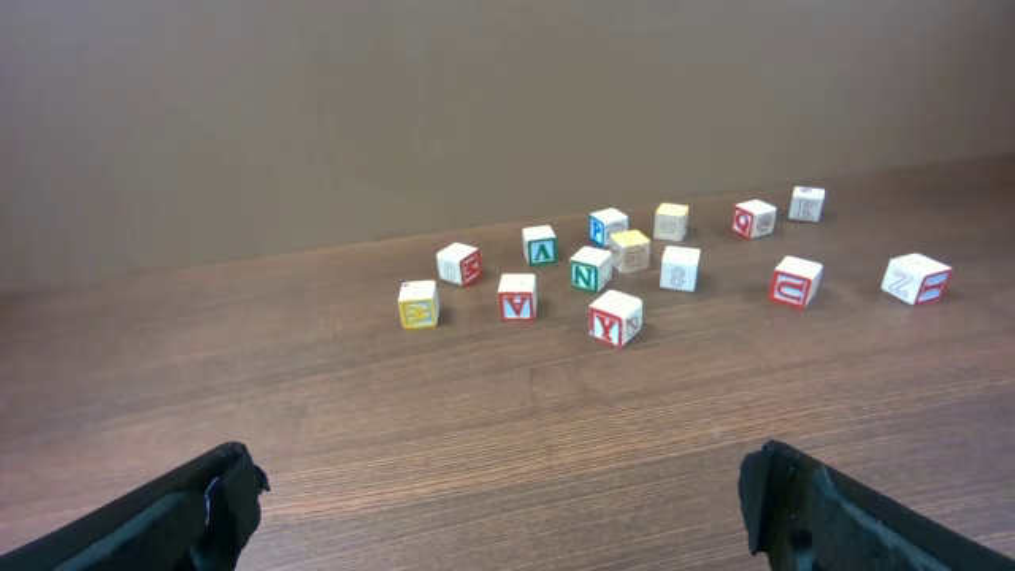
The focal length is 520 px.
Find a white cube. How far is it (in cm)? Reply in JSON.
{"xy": [917, 276], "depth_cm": 40.9}
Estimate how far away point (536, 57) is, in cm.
54.7
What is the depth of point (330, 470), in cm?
31.6
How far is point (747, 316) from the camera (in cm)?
42.2
